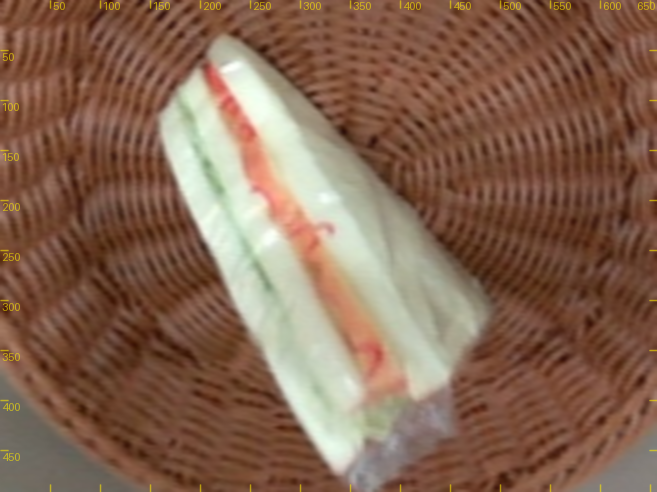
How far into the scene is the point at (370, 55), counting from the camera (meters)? 0.338 metres.
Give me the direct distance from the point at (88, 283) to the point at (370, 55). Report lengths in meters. 0.148 metres.
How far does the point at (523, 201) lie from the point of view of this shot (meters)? 0.355 metres.
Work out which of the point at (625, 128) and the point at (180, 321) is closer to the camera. The point at (625, 128).
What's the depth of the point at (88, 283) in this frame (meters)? 0.381 metres.
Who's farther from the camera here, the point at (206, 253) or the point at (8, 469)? The point at (8, 469).
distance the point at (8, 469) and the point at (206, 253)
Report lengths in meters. 0.161 metres.
